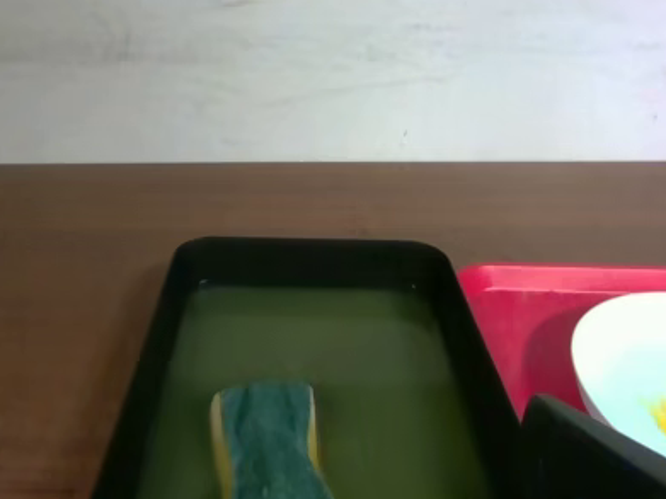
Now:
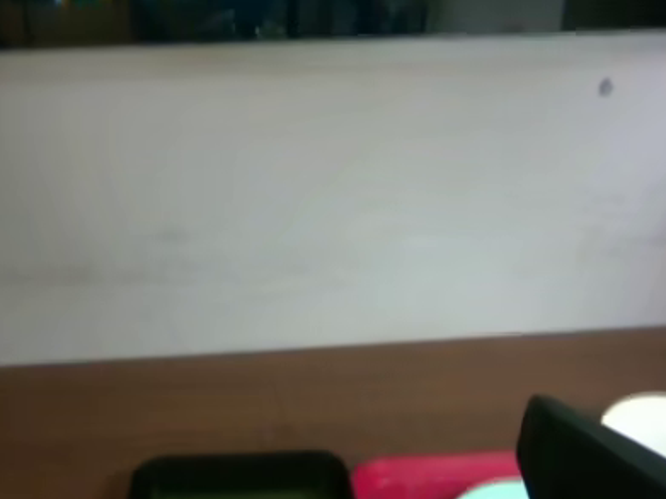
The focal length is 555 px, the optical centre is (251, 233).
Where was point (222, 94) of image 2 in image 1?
out of view
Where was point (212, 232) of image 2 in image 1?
[279, 0]
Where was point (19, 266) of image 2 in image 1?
[47, 39]
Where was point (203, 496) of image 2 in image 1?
[260, 291]
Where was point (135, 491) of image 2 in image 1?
[176, 272]
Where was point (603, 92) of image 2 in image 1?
out of view
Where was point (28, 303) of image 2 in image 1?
[58, 88]
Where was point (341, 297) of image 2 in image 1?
[435, 96]
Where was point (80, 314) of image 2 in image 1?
[120, 104]
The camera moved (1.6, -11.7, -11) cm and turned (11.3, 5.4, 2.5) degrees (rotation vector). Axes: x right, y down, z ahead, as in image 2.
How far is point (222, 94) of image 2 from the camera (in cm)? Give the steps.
Match in image 1: out of view, so can't triangulate
Depth by eye ≈ 63.4 cm
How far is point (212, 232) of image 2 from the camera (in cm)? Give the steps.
Match in image 1: (279, 0)
Lens distortion: small
With the camera's turn undone = (279, 0) rotated by (-11.3, -5.4, -2.5) degrees = (219, 120)
Disparity in y = 120 - 232 = -112 px
Pixels from centre = 120 - 233 = -113 px
Depth = (focal length * move down - pixels from centre * move ahead) / disparity = (555 * (-11.7) - (-113) * (-11)) / (-112) = (-6493.5 - 1243) / (-112) = -7736.5 / (-112) = 69.1 cm
